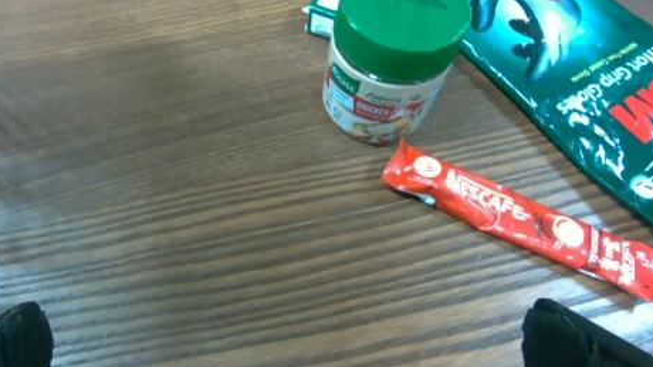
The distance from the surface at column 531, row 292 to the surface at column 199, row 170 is 7.6 in.
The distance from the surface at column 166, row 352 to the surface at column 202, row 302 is 1.1 in.
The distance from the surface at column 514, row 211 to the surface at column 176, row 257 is 7.3 in.
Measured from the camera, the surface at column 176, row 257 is 9.5 in away.
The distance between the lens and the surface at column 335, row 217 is 10.3 in.
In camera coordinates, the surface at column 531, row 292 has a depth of 10.0 in.
